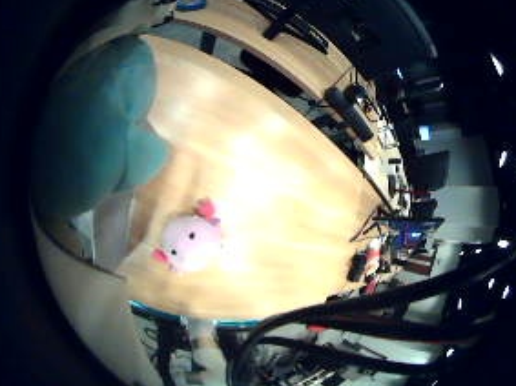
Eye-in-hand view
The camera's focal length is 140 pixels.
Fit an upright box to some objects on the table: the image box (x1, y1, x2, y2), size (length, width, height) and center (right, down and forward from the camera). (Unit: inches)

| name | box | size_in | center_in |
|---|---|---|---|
| pink plush toy | [153, 198, 222, 273] | [7.4, 4.1, 3.7] | [-6.2, 4.1, 10.8] |

